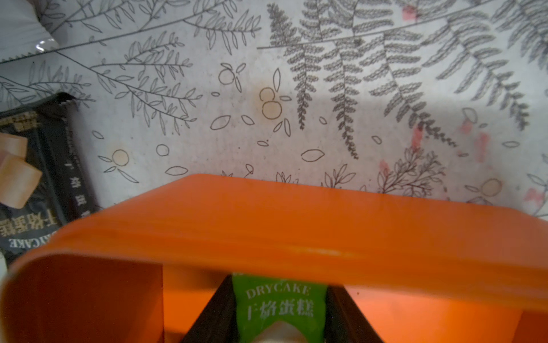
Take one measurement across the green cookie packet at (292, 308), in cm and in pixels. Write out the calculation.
Actual span ≈ 3.3 cm
Opposite edges: (236, 308), (325, 308)
Apparent span = 325 − 236 = 89 px
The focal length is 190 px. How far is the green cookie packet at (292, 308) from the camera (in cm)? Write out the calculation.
Depth = focal length × actual span / apparent span = 190 × 3.3 / 89 = 7.0 cm
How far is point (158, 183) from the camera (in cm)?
9.7
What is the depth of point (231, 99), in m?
0.088
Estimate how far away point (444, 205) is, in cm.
8.3
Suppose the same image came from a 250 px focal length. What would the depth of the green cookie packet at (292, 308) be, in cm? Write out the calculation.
Depth = focal length × actual span / apparent span = 250 × 3.3 / 89 = 9.3 cm
